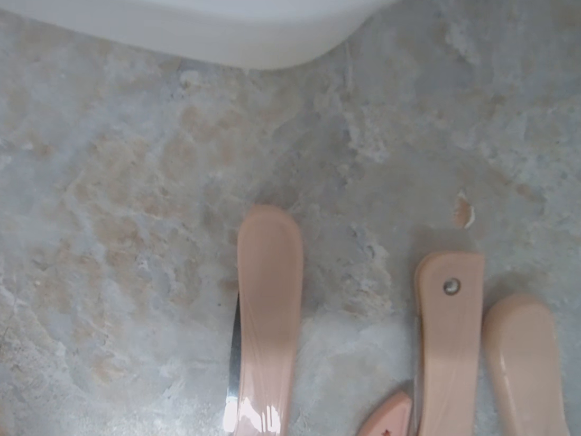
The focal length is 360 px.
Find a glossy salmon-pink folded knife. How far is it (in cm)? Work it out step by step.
Pixel: (266, 343)
Endpoints: (232, 346), (296, 351)
Size in pixels = √((296 - 232)² + (351 - 346)²) = 64 px
Real size ≈ 2.3 cm
Depth = focal length · real size / size in pixels = 360 · 2.3 / 64 = 12.9 cm
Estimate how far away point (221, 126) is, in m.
0.124
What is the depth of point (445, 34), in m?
0.119
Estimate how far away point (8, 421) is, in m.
0.142
